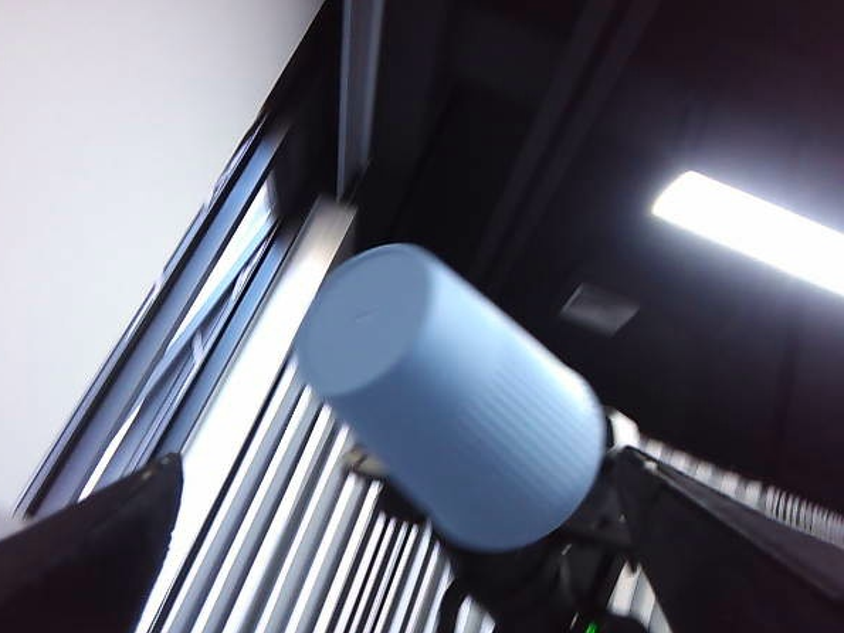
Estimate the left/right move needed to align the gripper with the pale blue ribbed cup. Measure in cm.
2.6cm to the right
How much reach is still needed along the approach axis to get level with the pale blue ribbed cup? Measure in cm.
5.8cm
